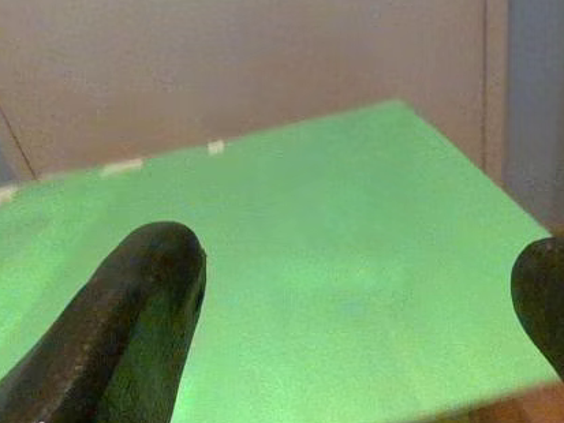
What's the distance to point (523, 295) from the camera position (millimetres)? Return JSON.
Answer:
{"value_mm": 96}
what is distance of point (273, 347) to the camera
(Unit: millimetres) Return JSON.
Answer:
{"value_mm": 361}
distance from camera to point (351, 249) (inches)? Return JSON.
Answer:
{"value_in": 17.3}
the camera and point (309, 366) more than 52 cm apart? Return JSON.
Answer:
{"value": false}
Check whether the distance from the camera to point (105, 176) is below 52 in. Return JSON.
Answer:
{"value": true}
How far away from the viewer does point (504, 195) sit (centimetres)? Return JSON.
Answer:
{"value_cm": 46.0}
